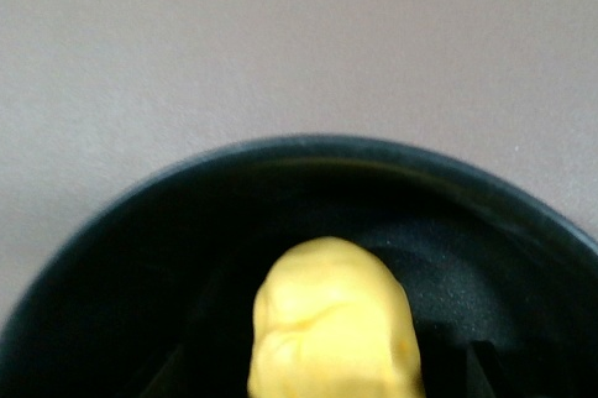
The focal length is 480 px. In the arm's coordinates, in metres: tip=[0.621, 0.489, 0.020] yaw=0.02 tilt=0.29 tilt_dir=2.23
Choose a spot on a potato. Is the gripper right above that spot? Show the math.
Potato: at (330, 338)
Where the gripper would land: (327, 352)
Offset right in the image ≈ 0.008 m
Offset up in the image ≈ 0.012 m
Image right, in the arm's axes = (cos(yaw), sin(yaw)) = (cos(0.02), sin(0.02)) = (1.000, 0.020)
Image up, in the arm's axes = (-sin(yaw), cos(yaw)) = (-0.020, 1.000)
Move = offset right × image right + offset up × image up = 0.008 × (1.000, 0.020) + 0.012 × (-0.020, 1.000) = (0.008, 0.012) m
Target = tip + move = (0.621, 0.489) + (0.008, 0.012) = (0.629, 0.501) m
Length of the move = √(0.008² + 0.012²) = 0.014 m
Lined up (within 0.02 m)? 0.014 < 0.02, so yes
